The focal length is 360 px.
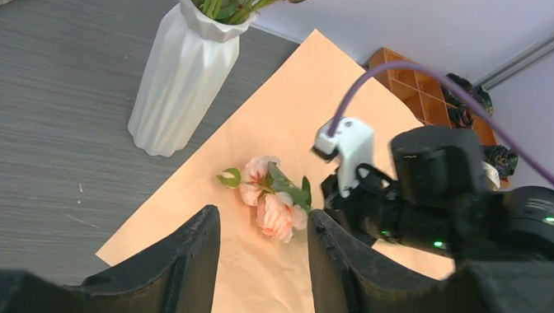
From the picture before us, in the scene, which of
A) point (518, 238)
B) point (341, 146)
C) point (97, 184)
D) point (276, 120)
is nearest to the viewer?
point (518, 238)

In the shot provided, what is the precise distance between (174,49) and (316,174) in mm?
342

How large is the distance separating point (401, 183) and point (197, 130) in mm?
316

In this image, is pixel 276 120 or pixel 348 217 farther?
pixel 276 120

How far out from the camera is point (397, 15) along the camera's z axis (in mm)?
729

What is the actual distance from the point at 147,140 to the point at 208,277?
366 mm

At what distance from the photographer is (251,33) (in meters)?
0.68

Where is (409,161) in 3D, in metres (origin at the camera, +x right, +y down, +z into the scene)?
(0.109, 0.004, 0.296)

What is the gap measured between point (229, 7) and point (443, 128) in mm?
203

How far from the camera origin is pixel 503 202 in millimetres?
295

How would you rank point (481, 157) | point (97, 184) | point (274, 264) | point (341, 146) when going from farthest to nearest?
point (274, 264) > point (97, 184) > point (341, 146) > point (481, 157)

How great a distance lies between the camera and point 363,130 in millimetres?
382

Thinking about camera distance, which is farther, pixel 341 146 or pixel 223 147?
pixel 223 147

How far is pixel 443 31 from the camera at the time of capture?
77.6 cm

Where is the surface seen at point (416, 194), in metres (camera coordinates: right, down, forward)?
(0.121, 0.033, 0.309)

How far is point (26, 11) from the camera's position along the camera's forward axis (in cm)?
47.2

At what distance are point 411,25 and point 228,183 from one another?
0.53m

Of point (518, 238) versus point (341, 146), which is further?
point (341, 146)

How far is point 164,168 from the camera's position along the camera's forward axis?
1.553ft

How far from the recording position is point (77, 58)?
1.576ft

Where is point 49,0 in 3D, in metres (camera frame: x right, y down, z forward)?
(-0.321, -0.220, 0.497)

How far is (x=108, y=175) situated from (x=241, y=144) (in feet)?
0.65

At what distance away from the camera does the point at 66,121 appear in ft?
1.43
